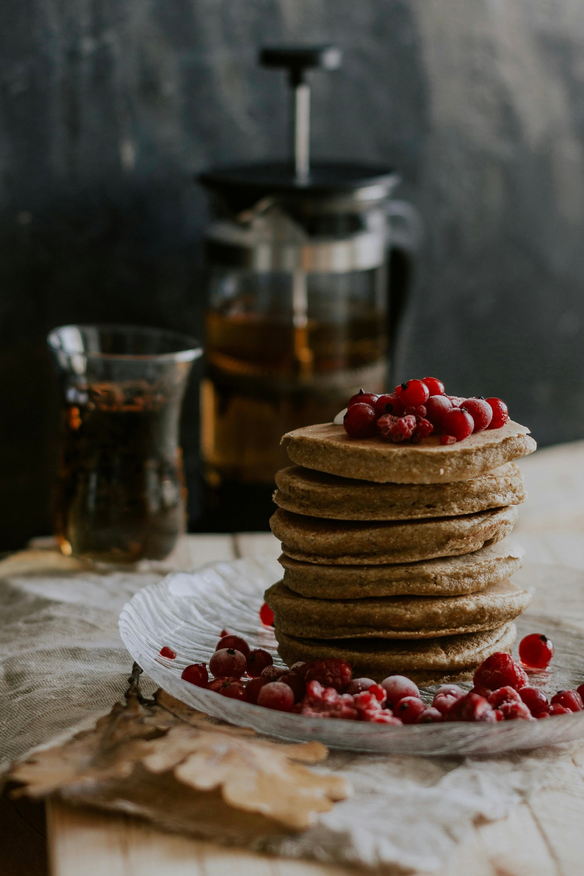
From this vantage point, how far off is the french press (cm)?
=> 84.5
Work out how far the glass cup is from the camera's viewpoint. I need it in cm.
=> 66.4
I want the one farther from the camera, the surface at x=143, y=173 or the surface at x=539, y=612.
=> surface at x=143, y=173
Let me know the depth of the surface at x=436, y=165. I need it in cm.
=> 101.2
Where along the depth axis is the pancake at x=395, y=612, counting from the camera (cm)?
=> 52.2
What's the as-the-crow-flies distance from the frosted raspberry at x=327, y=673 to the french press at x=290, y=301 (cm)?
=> 36.9
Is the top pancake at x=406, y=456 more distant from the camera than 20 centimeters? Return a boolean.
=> true
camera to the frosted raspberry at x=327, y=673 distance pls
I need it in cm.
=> 50.9
